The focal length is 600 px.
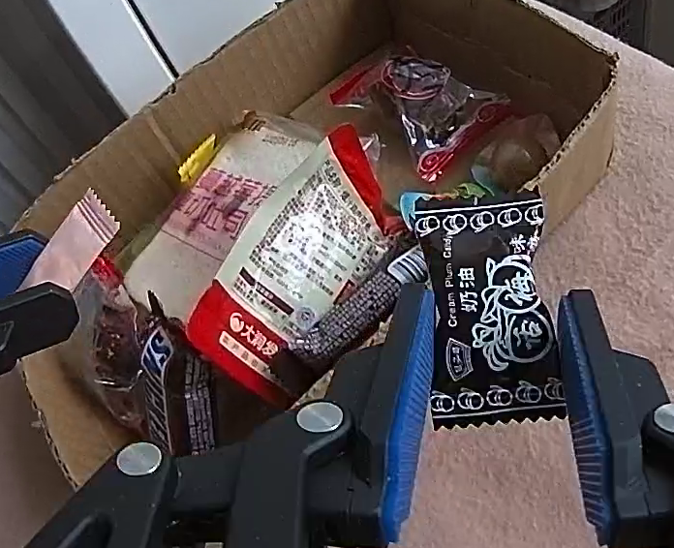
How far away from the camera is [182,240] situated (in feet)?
0.832

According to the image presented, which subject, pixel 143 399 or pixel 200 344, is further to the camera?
pixel 143 399

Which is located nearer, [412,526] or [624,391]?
[624,391]

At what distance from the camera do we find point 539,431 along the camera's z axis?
20.7 cm

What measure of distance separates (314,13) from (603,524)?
0.280m

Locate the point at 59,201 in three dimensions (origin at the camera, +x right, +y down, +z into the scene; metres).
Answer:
(-0.140, -0.028, 0.273)

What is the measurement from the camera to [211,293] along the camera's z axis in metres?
0.193

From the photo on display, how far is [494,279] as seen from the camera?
0.118m

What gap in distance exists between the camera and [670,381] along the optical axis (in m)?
0.196

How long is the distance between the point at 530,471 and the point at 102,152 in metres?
0.234

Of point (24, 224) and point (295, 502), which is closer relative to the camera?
point (295, 502)

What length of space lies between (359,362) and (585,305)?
0.142ft

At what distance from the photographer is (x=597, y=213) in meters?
0.238

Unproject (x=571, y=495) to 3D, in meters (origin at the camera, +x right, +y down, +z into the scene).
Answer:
(0.078, 0.083, 0.193)

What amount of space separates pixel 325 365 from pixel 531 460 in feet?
0.268

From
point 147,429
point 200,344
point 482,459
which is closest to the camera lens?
point 200,344

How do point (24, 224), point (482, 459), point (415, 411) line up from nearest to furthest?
point (415, 411) → point (482, 459) → point (24, 224)

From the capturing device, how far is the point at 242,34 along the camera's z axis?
10.90 inches

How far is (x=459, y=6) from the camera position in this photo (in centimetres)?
25.6

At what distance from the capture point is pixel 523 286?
0.381ft

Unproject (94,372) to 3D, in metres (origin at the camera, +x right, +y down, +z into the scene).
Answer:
(-0.101, 0.044, 0.231)

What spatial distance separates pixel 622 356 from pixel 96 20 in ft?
1.037

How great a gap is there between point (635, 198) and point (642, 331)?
0.206 ft
